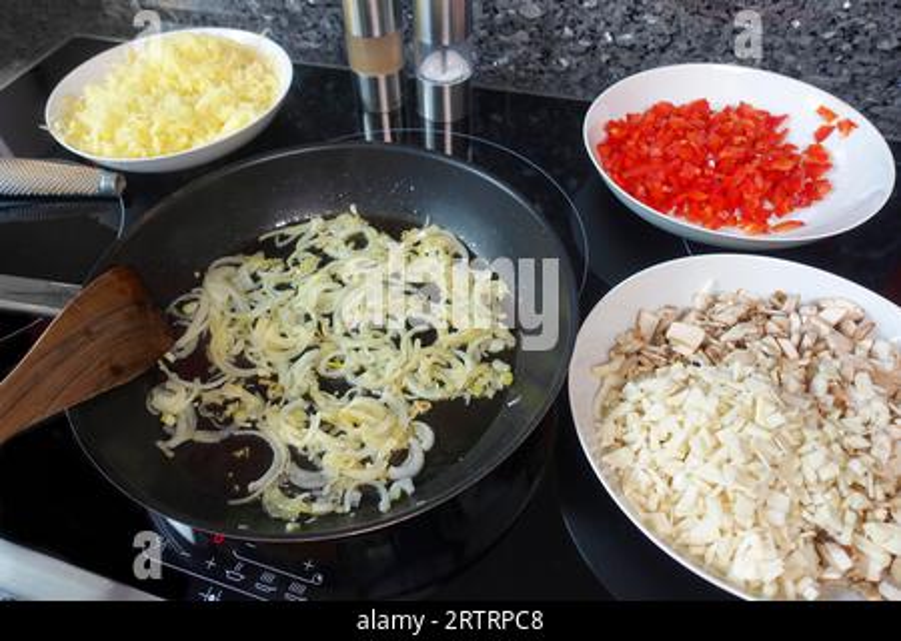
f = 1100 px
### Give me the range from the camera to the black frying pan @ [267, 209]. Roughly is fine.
I'd say 69cm.

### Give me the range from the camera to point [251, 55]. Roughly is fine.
I'd say 76cm.

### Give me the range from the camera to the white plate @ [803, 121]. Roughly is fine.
I'd say 70cm.

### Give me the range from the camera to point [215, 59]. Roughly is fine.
I'd say 74cm.

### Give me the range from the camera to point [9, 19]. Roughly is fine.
I'd say 84cm.

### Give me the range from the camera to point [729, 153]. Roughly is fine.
I'd say 66cm.

